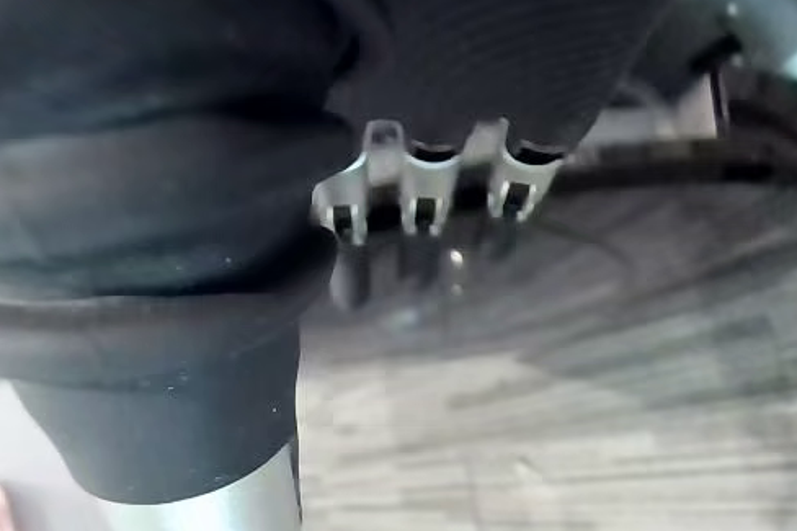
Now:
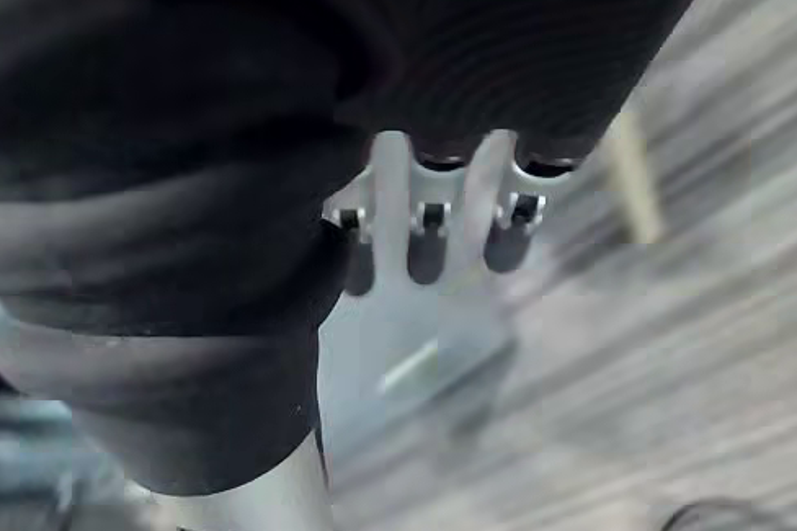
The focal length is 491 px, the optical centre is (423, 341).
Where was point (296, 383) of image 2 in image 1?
on the gripper
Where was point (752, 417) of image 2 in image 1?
out of view
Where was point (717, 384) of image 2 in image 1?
out of view
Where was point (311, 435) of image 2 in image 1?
on the gripper
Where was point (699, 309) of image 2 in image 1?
out of view
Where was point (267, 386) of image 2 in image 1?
on the gripper
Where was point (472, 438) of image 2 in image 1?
out of view
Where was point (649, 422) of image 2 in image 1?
out of view
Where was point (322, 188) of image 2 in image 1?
on the gripper
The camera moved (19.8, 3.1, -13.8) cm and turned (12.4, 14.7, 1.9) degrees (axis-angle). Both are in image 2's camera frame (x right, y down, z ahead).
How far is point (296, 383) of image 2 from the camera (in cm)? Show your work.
In image 1: it moves with the camera, so can't triangulate
Estimated depth ≈ 6.6 cm
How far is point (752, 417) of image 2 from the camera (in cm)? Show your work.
In image 1: out of view, so can't triangulate
Estimated depth ≈ 53.3 cm
